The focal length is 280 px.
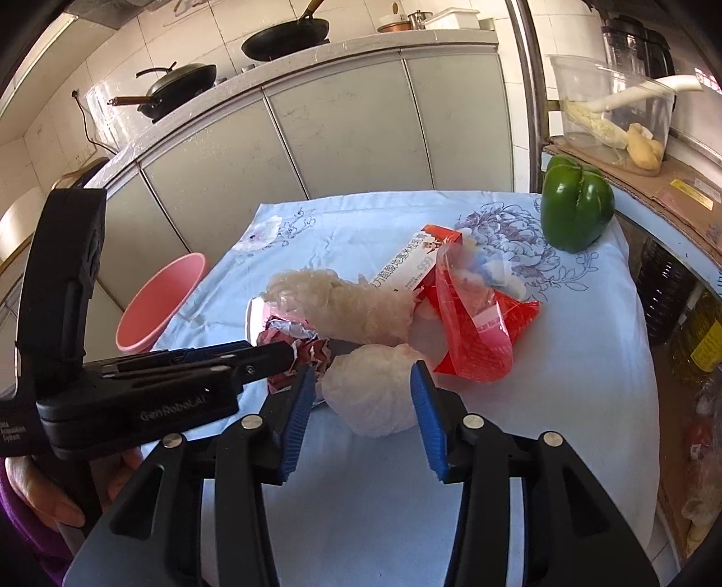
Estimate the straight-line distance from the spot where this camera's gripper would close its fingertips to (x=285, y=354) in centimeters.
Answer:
5.5

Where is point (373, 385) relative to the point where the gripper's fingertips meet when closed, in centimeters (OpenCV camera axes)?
(0.4, 0.7, 0.4)

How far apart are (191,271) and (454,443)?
1.738 feet

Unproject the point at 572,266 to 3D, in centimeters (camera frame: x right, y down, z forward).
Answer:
(19.3, -2.9, 20.1)

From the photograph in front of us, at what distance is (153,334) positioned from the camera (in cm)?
29.4

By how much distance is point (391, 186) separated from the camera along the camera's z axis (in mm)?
809

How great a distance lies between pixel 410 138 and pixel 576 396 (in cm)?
80.2

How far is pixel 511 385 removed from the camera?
15.6 cm

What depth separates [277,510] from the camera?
0.442 feet

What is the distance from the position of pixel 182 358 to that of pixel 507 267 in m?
0.266

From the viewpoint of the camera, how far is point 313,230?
358mm

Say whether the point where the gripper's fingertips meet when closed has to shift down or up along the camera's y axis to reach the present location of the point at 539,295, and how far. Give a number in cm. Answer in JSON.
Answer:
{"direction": "up", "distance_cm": 3.8}

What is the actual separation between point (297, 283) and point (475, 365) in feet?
0.385

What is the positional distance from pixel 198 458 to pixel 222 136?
2.472 ft

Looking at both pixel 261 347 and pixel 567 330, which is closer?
pixel 261 347

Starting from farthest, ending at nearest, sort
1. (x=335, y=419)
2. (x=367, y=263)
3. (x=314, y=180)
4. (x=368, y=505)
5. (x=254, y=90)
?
1. (x=314, y=180)
2. (x=254, y=90)
3. (x=367, y=263)
4. (x=335, y=419)
5. (x=368, y=505)

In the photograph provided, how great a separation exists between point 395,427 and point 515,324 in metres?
0.104

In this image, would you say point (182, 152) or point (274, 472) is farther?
point (182, 152)

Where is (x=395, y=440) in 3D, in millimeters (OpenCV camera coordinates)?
(20, 88, 156)

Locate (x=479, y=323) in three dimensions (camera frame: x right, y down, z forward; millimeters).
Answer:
(65, 14, 146)

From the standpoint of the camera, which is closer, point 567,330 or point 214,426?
point 567,330

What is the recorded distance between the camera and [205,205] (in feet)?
2.162

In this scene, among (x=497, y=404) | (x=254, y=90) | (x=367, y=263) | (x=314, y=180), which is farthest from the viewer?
(x=314, y=180)

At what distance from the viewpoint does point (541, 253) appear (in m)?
0.225

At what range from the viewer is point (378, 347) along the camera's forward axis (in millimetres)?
153

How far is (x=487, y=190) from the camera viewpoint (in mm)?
919

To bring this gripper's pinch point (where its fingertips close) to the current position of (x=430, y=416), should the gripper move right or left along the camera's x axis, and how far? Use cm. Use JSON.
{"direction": "right", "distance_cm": 2.2}
